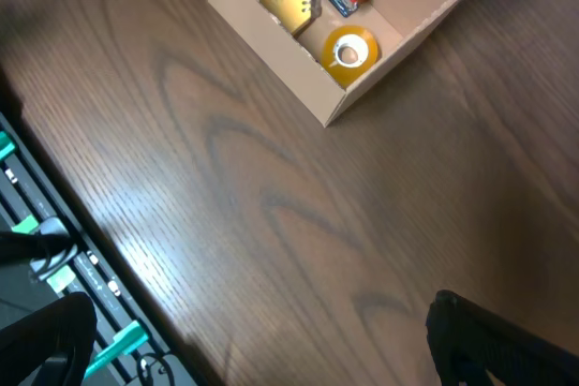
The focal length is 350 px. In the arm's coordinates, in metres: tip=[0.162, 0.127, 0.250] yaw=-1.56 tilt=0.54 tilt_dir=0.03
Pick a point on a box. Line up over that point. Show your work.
Box: at (401, 20)
Where the gripper would land: (260, 253)
Gap right in the image ≈ 0.150 m
Gap up in the image ≈ 0.246 m
Image right, in the arm's axes = (cos(yaw), sin(yaw)) = (cos(-1.56), sin(-1.56)) = (0.011, -1.000)
Image up, in the arm's axes = (-sin(yaw), cos(yaw)) = (1.000, 0.011)
Move = gap right × image right + gap up × image up = 0.150 × (0.011, -1.000) + 0.246 × (1.000, 0.011) = (0.248, -0.147) m
New position = tip + move = (0.162, 0.127) + (0.248, -0.147) = (0.410, -0.020) m
Distance to move = √(0.248² + (-0.147)²) = 0.288 m
Lined up to begin with (within 0.02 m)? 0.288 ≥ 0.02, so no
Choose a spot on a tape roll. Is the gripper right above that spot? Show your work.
Tape roll: at (351, 46)
Where the gripper would land: (260, 253)
Gap right in the image ≈ 0.093 m
Gap up in the image ≈ 0.212 m
Image right, in the arm's axes = (cos(yaw), sin(yaw)) = (cos(-1.56), sin(-1.56)) = (0.011, -1.000)
Image up, in the arm's axes = (-sin(yaw), cos(yaw)) = (1.000, 0.011)
Move = gap right × image right + gap up × image up = 0.093 × (0.011, -1.000) + 0.212 × (1.000, 0.011) = (0.213, -0.091) m
New position = tip + move = (0.162, 0.127) + (0.213, -0.091) = (0.375, 0.036) m
Distance to move = √(0.213² + (-0.091)²) = 0.232 m
Lined up (within 0.02 m)? 0.232 ≥ 0.02, so no
